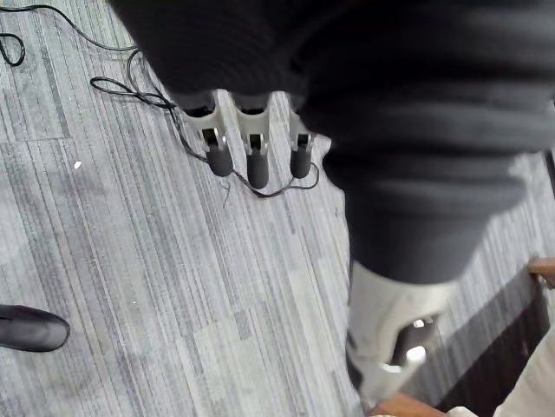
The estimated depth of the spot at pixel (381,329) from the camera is 0.077 meters.
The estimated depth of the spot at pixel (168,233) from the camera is 0.616 meters.
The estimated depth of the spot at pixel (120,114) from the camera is 0.590 meters.
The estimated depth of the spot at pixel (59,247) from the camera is 0.518 meters.
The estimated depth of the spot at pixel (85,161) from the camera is 0.553 meters.
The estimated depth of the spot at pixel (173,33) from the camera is 0.062 meters.
